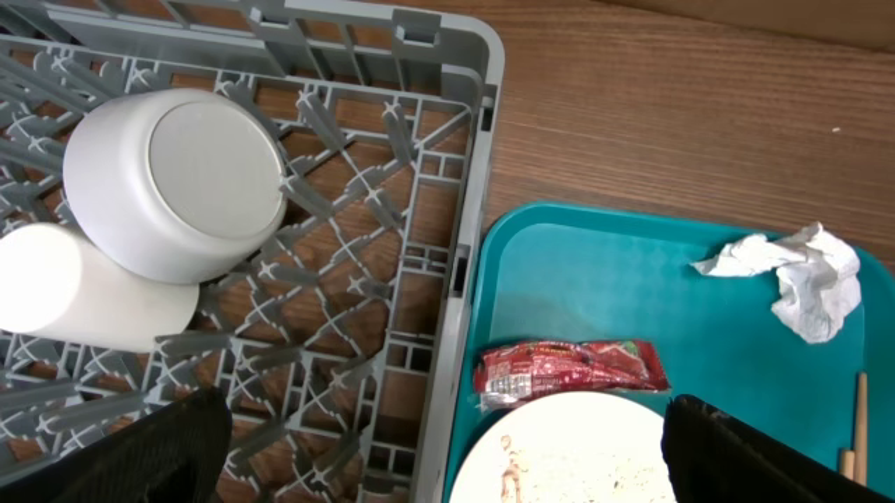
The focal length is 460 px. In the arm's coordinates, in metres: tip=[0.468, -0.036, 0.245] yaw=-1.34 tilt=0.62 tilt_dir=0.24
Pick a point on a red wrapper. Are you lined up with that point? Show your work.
Red wrapper: pixel (526, 370)
Going straight down, the gripper lands at: (447, 360)
Error right in the picture ≈ 0.055 m
Error up in the picture ≈ -0.013 m
Picture right, in the arm's axes = (cos(yaw), sin(yaw)) = (cos(-1.34), sin(-1.34)) = (0.229, -0.973)
Picture up, in the arm's axes = (-sin(yaw), cos(yaw)) = (0.973, 0.229)
Move = error right × picture right + error up × picture up = 0.055 × (0.229, -0.973) + (-0.013) × (0.973, 0.229) = (0.000, -0.056) m
Goal = tip + move = (0.468, -0.036) + (0.000, -0.056) = (0.468, -0.092) m
Length of the move = √(0.000² + (-0.056)²) = 0.056 m
Lined up (within 0.02 m)? 0.056 ≥ 0.02, so no
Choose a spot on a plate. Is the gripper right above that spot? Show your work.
Plate: pixel (569, 452)
Going straight down, the gripper lands at: (447, 360)
Error right in the picture ≈ 0.085 m
Error up in the picture ≈ -0.068 m
Picture right, in the arm's axes = (cos(yaw), sin(yaw)) = (cos(-1.34), sin(-1.34)) = (0.229, -0.973)
Picture up, in the arm's axes = (-sin(yaw), cos(yaw)) = (0.973, 0.229)
Move = error right × picture right + error up × picture up = 0.085 × (0.229, -0.973) + (-0.068) × (0.973, 0.229) = (-0.047, -0.098) m
Goal = tip + move = (0.468, -0.036) + (-0.047, -0.098) = (0.421, -0.134) m
Length of the move = √((-0.047)² + (-0.098)²) = 0.109 m
Lined up (within 0.02 m)? 0.109 ≥ 0.02, so no
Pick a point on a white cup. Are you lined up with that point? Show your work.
White cup: pixel (172, 166)
Going straight down, the gripper lands at: (447, 360)
Error right in the picture ≈ -0.144 m
Error up in the picture ≈ 0.099 m
Picture right, in the arm's axes = (cos(yaw), sin(yaw)) = (cos(-1.34), sin(-1.34)) = (0.229, -0.973)
Picture up, in the arm's axes = (-sin(yaw), cos(yaw)) = (0.973, 0.229)
Move = error right × picture right + error up × picture up = -0.144 × (0.229, -0.973) + 0.099 × (0.973, 0.229) = (0.063, 0.163) m
Goal = tip + move = (0.468, -0.036) + (0.063, 0.163) = (0.531, 0.127) m
Length of the move = √(0.063² + 0.163²) = 0.175 m
Lined up (within 0.02 m)? 0.175 ≥ 0.02, so no
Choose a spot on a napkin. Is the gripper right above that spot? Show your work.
Napkin: pixel (815, 263)
Going straight down, the gripper lands at: (447, 360)
Error right in the picture ≈ 0.260 m
Error up in the picture ≈ 0.063 m
Picture right, in the arm's axes = (cos(yaw), sin(yaw)) = (cos(-1.34), sin(-1.34)) = (0.229, -0.973)
Picture up, in the arm's axes = (-sin(yaw), cos(yaw)) = (0.973, 0.229)
Move = error right × picture right + error up × picture up = 0.260 × (0.229, -0.973) + 0.063 × (0.973, 0.229) = (0.121, -0.239) m
Goal = tip + move = (0.468, -0.036) + (0.121, -0.239) = (0.589, -0.275) m
Length of the move = √(0.121² + (-0.239)²) = 0.268 m
Lined up (within 0.02 m)? 0.268 ≥ 0.02, so no
